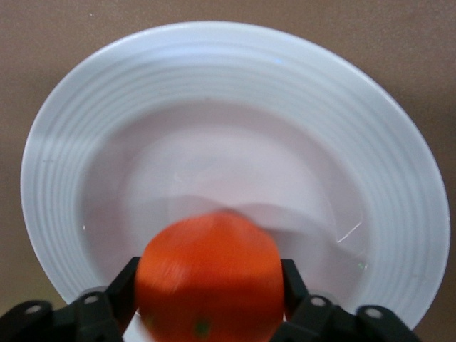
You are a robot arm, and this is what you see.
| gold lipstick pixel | Not in this picture |
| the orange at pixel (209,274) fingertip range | 2.1 inches |
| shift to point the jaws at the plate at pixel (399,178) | Right: 3.3 inches and up: 2.5 inches |
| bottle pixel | No bottle visible |
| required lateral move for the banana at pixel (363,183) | Banana not found |
